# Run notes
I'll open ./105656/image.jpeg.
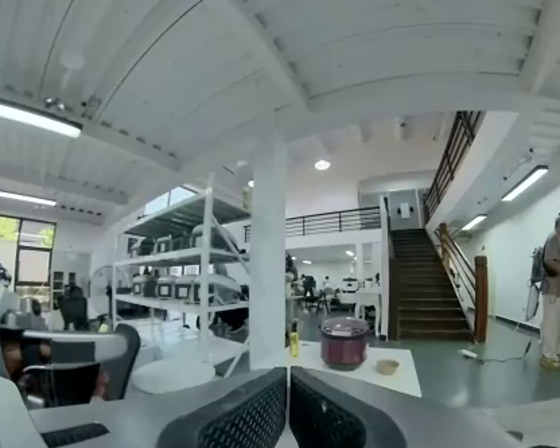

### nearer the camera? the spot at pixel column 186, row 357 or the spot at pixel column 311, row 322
the spot at pixel column 186, row 357

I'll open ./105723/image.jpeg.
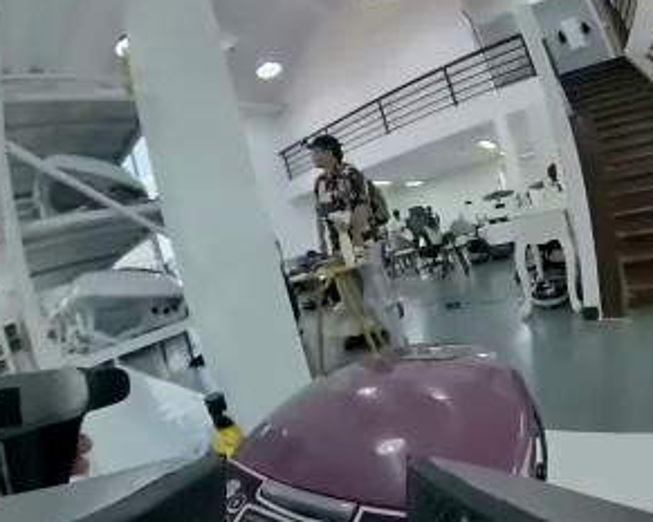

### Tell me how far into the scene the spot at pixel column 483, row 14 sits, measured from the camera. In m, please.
roughly 5.64 metres

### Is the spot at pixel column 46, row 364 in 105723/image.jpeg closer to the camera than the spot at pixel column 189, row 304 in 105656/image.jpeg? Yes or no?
yes

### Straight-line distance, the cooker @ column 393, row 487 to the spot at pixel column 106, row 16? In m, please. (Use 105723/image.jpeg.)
roughly 2.23 metres

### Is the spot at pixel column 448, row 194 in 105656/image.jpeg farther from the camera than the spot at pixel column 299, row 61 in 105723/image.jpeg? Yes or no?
no

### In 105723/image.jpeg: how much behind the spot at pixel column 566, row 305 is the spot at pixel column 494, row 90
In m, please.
roughly 3.05 metres

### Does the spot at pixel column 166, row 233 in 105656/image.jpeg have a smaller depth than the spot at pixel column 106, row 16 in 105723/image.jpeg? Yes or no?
no

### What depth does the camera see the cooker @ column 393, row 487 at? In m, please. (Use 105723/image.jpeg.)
roughly 0.19 metres

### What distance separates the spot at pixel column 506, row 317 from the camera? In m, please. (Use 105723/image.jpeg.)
roughly 2.51 metres

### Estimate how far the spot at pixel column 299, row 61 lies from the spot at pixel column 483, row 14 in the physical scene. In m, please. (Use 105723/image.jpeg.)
roughly 4.12 metres

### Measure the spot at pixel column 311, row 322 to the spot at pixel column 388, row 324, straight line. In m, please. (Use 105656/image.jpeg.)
roughly 2.08 metres

